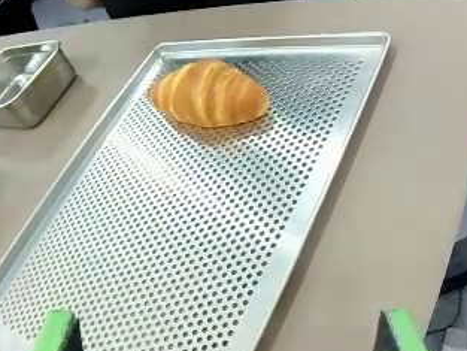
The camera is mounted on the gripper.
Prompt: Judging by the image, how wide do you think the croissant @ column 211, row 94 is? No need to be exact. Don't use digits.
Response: sixty-six millimetres

